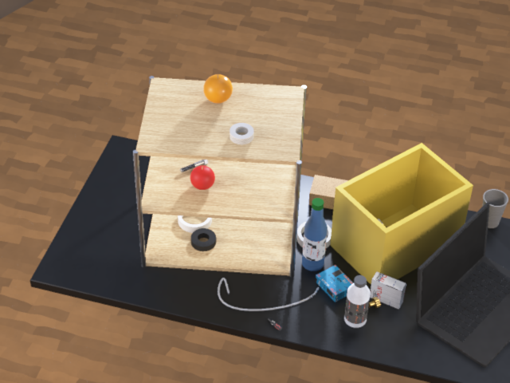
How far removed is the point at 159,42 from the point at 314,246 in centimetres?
213.1

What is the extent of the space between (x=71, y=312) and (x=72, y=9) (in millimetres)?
1721

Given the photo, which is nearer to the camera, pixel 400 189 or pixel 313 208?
pixel 313 208

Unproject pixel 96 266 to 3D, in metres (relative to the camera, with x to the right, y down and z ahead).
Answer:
(-0.424, 0.201, 3.058)

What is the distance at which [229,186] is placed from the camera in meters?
2.982

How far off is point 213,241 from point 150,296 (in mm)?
235

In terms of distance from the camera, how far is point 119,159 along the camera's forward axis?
132.12 inches

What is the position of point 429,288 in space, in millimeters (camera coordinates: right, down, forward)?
(442, 245, 2896)

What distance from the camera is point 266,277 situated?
119.82 inches

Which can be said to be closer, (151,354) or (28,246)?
(151,354)

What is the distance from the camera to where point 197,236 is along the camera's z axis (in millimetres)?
3102

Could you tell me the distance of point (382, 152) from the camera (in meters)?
4.432

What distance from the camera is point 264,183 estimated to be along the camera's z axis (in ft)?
9.813

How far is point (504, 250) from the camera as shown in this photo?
10.263 feet

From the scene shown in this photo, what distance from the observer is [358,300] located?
2.854 metres

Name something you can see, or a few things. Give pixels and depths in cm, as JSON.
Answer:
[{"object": "laptop", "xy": [466, 294], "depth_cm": 299.9}]

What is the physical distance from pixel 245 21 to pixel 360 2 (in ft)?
1.766

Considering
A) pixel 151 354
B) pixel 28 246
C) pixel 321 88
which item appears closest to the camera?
pixel 151 354
